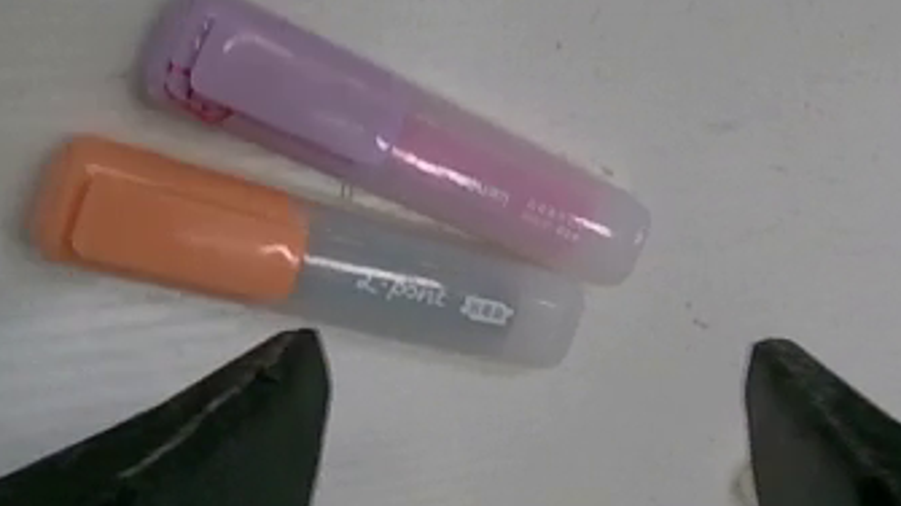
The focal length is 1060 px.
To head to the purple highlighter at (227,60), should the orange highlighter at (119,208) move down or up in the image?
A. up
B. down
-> A. up
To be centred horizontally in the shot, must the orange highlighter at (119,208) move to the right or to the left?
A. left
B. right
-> B. right
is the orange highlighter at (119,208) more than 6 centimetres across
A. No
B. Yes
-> A. No
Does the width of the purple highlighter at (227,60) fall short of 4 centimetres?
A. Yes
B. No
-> A. Yes
